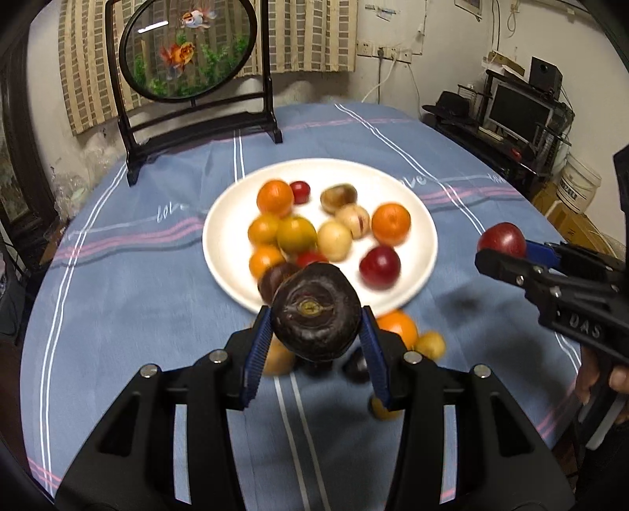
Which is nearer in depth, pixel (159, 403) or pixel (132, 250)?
pixel (159, 403)
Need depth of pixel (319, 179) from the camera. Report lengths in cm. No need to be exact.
34 centimetres
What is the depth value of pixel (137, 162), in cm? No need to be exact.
42 centimetres
